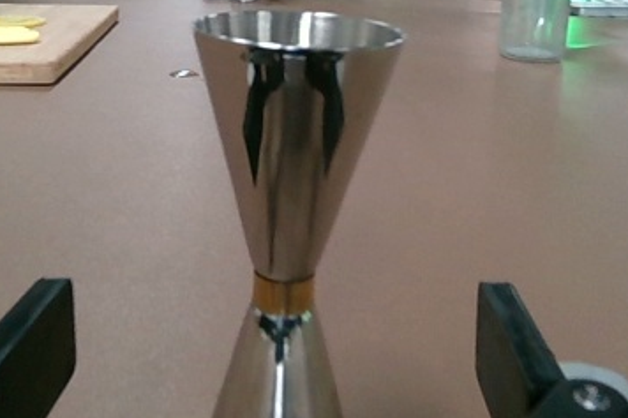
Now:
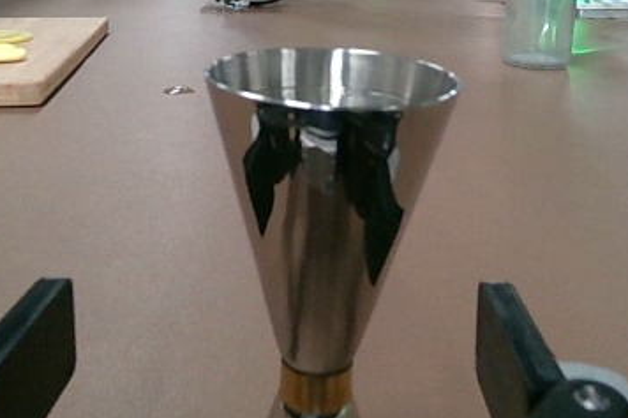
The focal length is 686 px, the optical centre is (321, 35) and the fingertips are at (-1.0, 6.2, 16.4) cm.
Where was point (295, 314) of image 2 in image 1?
[271, 228]
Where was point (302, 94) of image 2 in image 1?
[278, 47]
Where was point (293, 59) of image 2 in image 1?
[269, 19]
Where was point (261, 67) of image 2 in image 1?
[241, 23]
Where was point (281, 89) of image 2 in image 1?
[257, 37]
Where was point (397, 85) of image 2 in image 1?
[355, 38]
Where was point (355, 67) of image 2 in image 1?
[321, 26]
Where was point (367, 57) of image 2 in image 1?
[330, 19]
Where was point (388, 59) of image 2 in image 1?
[349, 20]
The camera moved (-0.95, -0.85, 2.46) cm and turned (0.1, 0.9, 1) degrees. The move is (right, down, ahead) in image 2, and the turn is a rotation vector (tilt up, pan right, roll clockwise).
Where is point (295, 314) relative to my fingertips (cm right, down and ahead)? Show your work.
Match in image 1: (271, 228)
Lens distortion: small
With the camera's turn undone = (271, 228) rotated by (-0.1, -0.9, -1) degrees = (264, 230)
Disparity in y = 230 − 314 = -84 px
Pixels from centre = 230 − 35 = 195 px
Depth = (focal length × move down − pixels from centre × move ahead) ÷ disparity = (686 × (-0.85) − 195 × 2.46) ÷ (-84) = (-583.1 − 479.7) ÷ (-84) = -1062.8 ÷ (-84) = 12.7 cm
Right of the camera = (x − centre x) × depth ÷ focal length = (295 − 321) × 12.7 ÷ 686 = -0.5 cm
Down from the camera = (y − centre y) × depth ÷ focal length = (314 − 35) × 12.7 ÷ 686 = 5.2 cm
From the fingertips = (right, down, depth) − fingertips = (-0.5, 5.2, 12.7) − (-1.0, 6.2, 16.4) = (0.5, -1.0, -3.7) cm
Would the fingertips close on that exact spot? maybe
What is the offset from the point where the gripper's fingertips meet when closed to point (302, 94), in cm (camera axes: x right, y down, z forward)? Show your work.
Match in image 1: (278, 47)
Lens distortion: small
With the camera's turn undone = (278, 47) rotated by (-0.1, -0.9, -1) degrees = (267, 49)
Disparity in y = 49 − 94 = -45 px
Pixels from centre = 49 − 35 = 14 px
Depth = (focal length × move down − pixels from centre × move ahead) ÷ disparity = (686 × (-0.85) − 14 × 2.46) ÷ (-45) = (-583.1 − 34.44) ÷ (-45) = -617.54 ÷ (-45) = 13.7 cm
Right of the camera = (x − centre x) × depth ÷ focal length = (302 − 321) × 13.7 ÷ 686 = -0.4 cm
Down from the camera = (y − centre y) × depth ÷ focal length = (94 − 35) × 13.7 ÷ 686 = 1.2 cm
From the fingertips = (right, down, depth) − fingertips = (-0.4, 1.2, 13.7) − (-1.0, 6.2, 16.4) = (0.6, -5.0, -2.7) cm
Would the fingertips close on that exact spot? no
